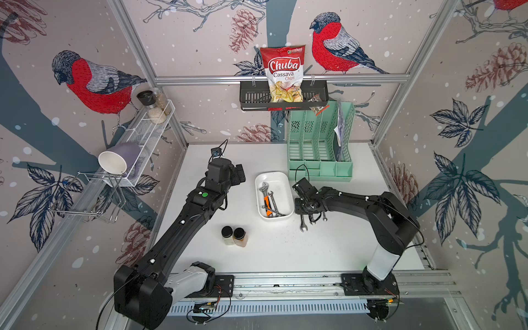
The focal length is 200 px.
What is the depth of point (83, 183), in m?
0.620
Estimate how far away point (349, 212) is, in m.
0.585
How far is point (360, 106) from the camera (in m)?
1.120
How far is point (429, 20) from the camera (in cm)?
78.3
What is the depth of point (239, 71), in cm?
95.8
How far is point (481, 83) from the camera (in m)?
0.638
